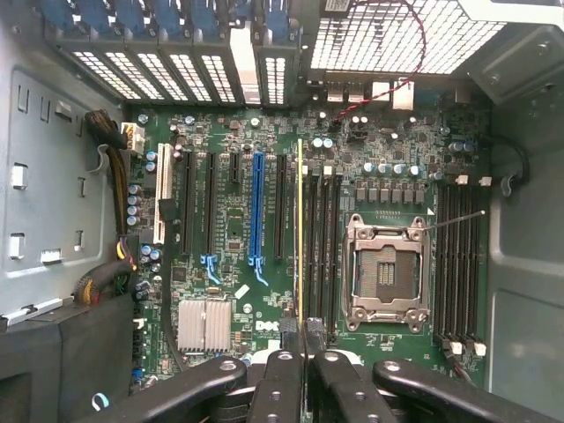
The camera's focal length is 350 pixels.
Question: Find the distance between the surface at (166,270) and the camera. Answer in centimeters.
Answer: Approximately 29.8 centimeters

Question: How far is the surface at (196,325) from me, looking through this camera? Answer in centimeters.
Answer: Approximately 29.4 centimeters

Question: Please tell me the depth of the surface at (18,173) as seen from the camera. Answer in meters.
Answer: Approximately 0.187 meters

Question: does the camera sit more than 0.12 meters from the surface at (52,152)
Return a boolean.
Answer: True

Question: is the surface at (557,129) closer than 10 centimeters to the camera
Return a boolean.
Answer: False

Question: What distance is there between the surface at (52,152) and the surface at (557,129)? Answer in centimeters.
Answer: Approximately 33.7 centimeters

